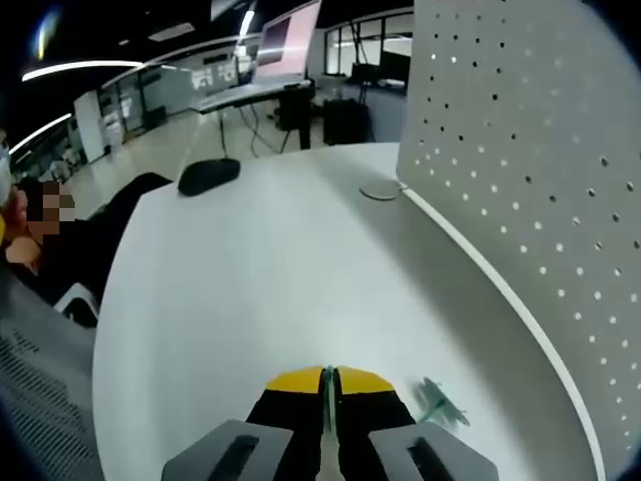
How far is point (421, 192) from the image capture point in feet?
0.83

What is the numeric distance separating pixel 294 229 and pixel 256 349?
4.88 inches

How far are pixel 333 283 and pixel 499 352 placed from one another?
14.7 centimetres

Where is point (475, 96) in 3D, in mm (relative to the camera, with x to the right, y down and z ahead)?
(130, -128, 138)

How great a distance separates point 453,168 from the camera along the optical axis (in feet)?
0.64

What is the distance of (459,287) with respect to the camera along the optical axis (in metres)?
0.17

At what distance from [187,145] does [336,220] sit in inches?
154.58

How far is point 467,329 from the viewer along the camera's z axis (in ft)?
0.47

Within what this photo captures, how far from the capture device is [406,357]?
13.2 cm

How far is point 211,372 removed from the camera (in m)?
0.12

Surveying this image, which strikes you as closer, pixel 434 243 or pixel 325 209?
pixel 434 243

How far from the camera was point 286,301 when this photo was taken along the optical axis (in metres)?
0.17

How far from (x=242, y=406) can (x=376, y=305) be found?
11.7cm

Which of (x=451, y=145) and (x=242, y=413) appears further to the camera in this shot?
(x=451, y=145)

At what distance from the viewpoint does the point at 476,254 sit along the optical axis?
196 millimetres

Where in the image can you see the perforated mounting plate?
[545, 173]

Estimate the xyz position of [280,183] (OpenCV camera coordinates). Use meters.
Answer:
(-0.053, -0.077, 0.303)

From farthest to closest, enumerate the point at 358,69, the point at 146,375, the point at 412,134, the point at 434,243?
the point at 358,69 → the point at 412,134 → the point at 434,243 → the point at 146,375
